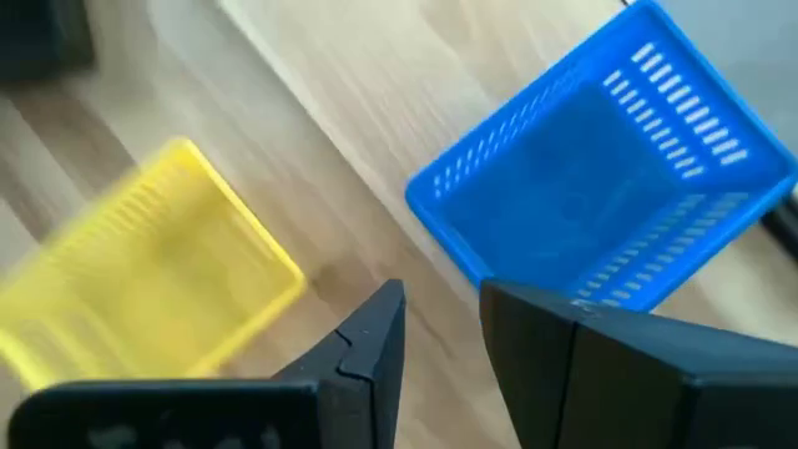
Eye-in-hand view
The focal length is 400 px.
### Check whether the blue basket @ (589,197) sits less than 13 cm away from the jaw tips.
No.

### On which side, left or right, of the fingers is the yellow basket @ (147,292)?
I'm going with left.

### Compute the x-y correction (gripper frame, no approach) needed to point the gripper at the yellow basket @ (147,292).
It's 19.2 cm left and 8.7 cm down in the gripper's frame.

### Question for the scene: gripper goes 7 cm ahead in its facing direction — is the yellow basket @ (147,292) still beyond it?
Yes.

